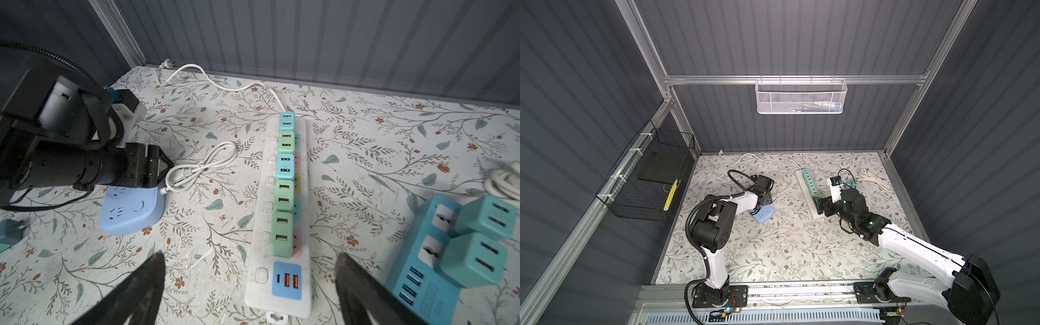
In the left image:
Prompt: Is the separation between the white power strip at (x=264, y=219) and the tool tip below 2.8 inches? (Y/N)
Response: N

Prompt: sideways and vertical correction to aim the gripper at the blue USB block at (x=287, y=280)?
Response: 1.8 inches right; 5.4 inches down

Prompt: Determine whether the light blue socket at (x=132, y=214) is positioned to the right of the gripper in the frame. (Y/N)
Response: N

Prompt: Based on this wrist cam shot, is the blue power strip at (x=427, y=253) left of where the TCP is now? (Y/N)
Response: N

Prompt: Determine the axial distance between the fingertips and the light blue socket at (x=132, y=214).
Response: about 6.7 inches

Prompt: find the forward offset of the blue USB block at (x=287, y=280) from the fingertips along the gripper's pointing direction
Response: about 2.9 inches

